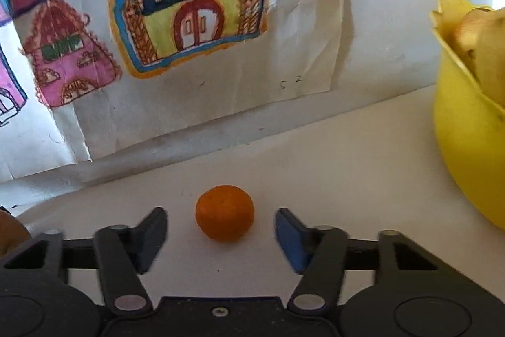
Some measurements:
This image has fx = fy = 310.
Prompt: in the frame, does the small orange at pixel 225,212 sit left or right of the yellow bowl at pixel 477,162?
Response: Left

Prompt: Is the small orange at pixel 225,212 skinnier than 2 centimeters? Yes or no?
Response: No

